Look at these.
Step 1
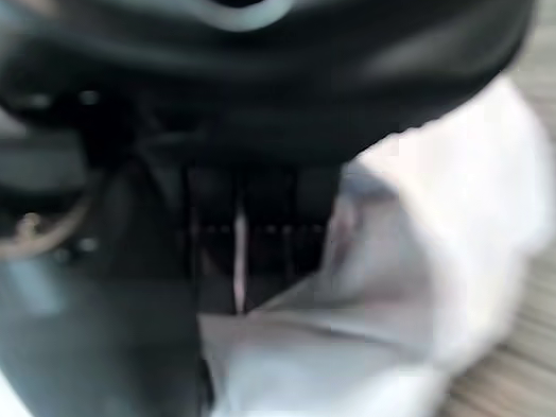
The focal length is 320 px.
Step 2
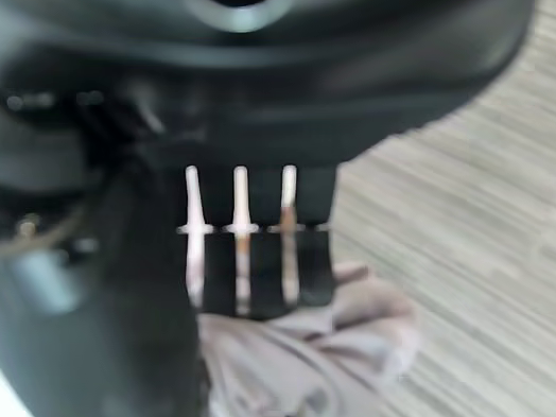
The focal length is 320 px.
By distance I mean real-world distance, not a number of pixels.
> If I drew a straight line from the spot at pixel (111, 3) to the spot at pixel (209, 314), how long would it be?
0.084 m
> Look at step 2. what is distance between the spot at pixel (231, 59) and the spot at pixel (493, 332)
0.813 m
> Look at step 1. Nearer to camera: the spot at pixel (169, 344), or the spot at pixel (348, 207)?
the spot at pixel (169, 344)
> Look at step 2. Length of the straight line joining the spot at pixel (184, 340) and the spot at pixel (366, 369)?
0.072 m
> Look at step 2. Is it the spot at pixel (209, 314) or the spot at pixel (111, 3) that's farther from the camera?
the spot at pixel (209, 314)
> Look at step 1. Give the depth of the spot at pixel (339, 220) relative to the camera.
0.185 m
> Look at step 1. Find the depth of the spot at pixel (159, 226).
0.061 m
